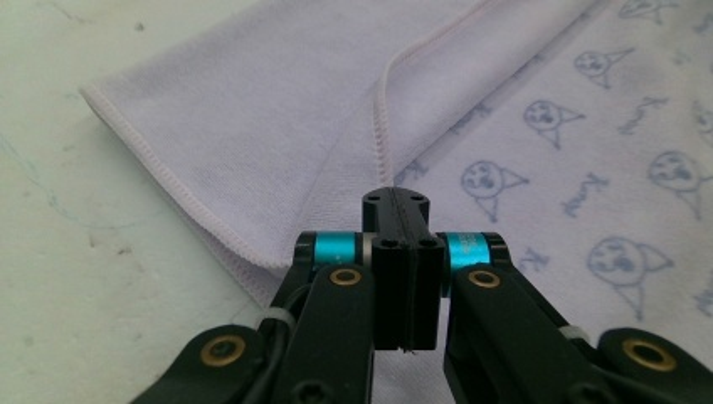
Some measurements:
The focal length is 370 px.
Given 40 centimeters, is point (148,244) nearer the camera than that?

Yes.

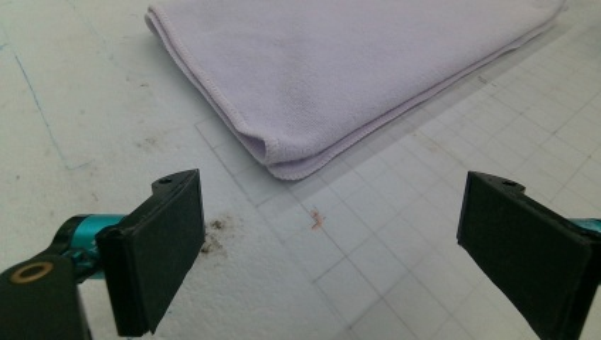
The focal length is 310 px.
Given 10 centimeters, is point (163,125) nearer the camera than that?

No.

